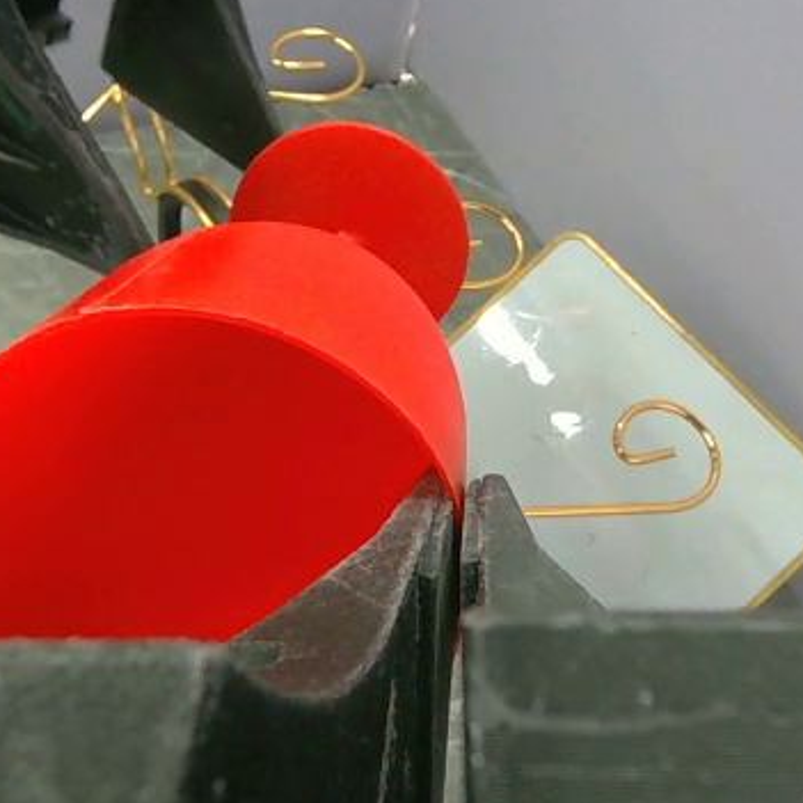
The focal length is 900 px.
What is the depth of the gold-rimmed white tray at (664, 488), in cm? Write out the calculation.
Actual span ~ 29.7 cm
Opposite edges: (481, 309), (773, 591)
Span in pixels = sqrt((773 - 481)**2 + (591 - 309)**2) = 406 px
Distance from the camera = focal length * actual span / span in pixels = 900 * 29.7 / 406 = 65.8 cm
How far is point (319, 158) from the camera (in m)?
0.263
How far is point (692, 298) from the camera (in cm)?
73.2
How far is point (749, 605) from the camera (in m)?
0.627
